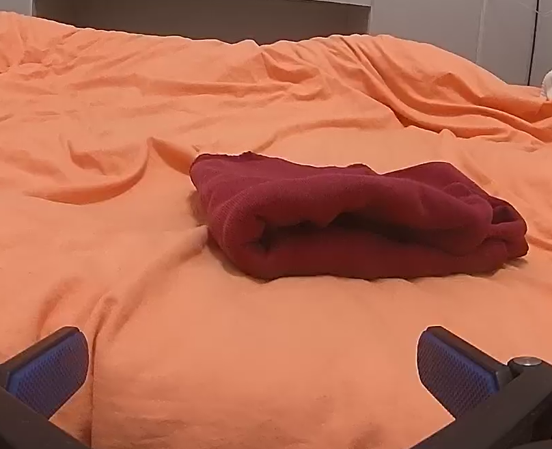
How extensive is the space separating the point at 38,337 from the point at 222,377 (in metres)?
0.076

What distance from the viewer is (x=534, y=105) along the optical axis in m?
0.935

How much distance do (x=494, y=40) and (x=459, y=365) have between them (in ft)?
7.024

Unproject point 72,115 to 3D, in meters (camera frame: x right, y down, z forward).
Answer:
(-0.351, -0.188, 0.822)

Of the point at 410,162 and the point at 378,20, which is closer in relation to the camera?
the point at 410,162

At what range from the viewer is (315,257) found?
0.303m

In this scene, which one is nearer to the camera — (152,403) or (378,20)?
(152,403)

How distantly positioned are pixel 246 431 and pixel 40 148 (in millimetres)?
558

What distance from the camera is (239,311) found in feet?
0.804

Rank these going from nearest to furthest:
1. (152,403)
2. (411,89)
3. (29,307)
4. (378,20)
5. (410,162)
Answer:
(152,403), (29,307), (410,162), (411,89), (378,20)

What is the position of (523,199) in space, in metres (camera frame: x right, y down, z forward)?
(0.311, -0.029, 0.590)

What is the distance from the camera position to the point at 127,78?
105.9 centimetres

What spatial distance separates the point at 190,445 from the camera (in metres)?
0.162

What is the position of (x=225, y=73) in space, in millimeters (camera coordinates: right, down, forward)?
(-107, -319, 1049)

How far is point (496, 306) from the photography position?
11.39 inches

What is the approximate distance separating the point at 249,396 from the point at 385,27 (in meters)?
1.948

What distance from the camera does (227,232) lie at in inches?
11.56

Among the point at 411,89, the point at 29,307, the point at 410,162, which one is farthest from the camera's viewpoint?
the point at 411,89

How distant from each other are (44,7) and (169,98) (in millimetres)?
1339

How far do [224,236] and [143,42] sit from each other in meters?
1.100

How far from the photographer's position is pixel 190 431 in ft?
0.544

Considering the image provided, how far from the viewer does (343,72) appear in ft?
3.432
